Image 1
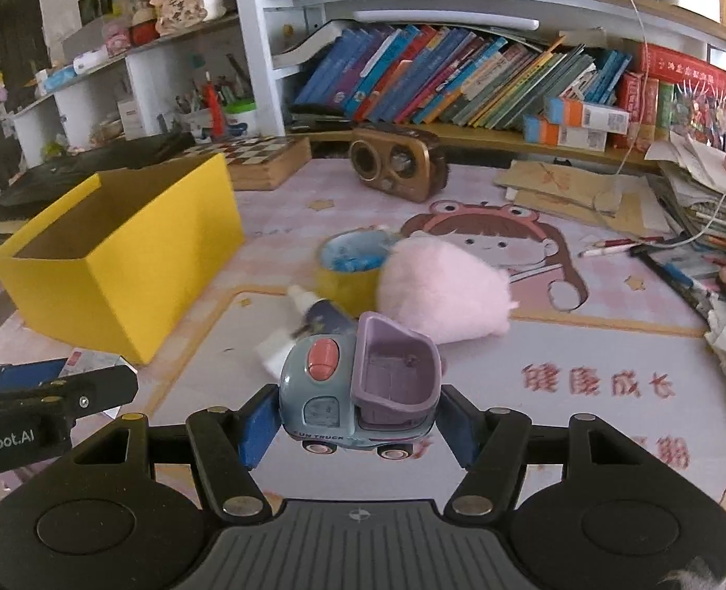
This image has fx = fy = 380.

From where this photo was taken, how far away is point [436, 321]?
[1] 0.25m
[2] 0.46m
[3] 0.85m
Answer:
1
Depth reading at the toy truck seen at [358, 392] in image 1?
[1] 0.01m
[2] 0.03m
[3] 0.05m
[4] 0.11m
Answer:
4
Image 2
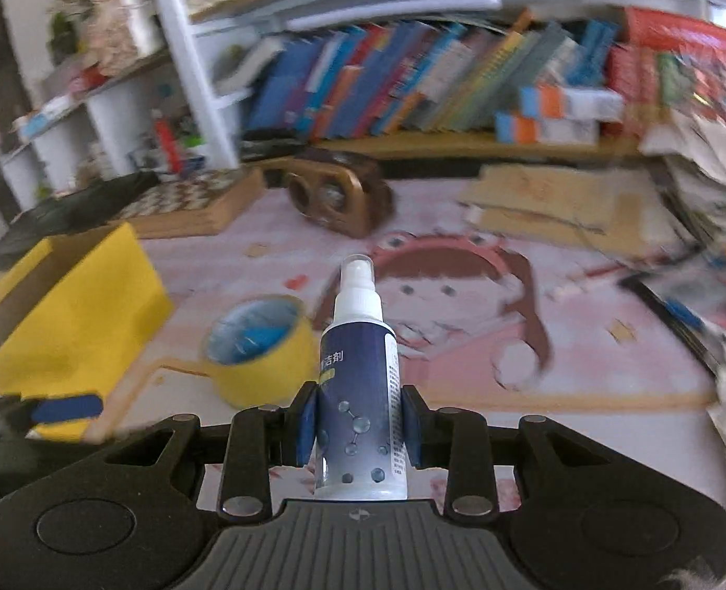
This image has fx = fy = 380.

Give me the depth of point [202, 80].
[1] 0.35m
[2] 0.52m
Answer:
2
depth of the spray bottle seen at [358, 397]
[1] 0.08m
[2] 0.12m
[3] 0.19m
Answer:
2
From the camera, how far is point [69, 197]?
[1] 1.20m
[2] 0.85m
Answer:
2
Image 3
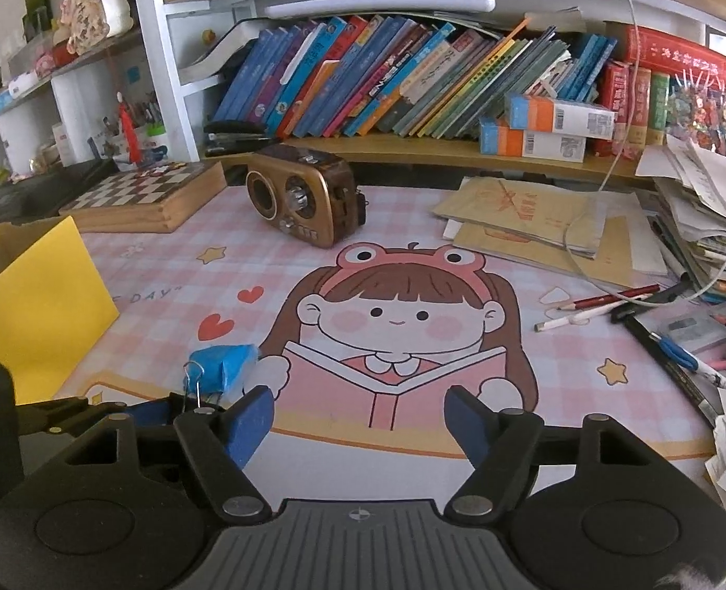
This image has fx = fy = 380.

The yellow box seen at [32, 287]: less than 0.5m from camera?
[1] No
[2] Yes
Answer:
2
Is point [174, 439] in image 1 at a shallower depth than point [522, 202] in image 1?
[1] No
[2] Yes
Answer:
2
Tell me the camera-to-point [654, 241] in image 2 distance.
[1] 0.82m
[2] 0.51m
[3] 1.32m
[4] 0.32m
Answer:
4
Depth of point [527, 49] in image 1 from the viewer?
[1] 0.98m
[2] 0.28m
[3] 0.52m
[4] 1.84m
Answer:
3
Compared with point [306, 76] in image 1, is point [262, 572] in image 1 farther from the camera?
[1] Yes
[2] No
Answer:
2
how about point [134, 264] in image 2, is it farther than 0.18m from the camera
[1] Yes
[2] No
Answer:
1
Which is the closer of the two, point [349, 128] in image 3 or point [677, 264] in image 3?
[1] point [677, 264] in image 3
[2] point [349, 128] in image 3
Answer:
1
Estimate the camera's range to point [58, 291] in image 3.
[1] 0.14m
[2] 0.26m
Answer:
2
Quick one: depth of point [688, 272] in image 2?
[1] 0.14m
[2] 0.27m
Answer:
2
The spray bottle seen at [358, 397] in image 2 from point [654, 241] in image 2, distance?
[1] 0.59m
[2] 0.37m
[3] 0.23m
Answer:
2
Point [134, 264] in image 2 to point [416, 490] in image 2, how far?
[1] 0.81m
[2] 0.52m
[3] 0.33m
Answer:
3
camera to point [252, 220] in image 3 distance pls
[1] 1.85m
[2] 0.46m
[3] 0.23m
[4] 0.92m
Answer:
2
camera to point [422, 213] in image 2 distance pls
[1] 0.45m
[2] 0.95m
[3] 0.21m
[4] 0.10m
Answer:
1
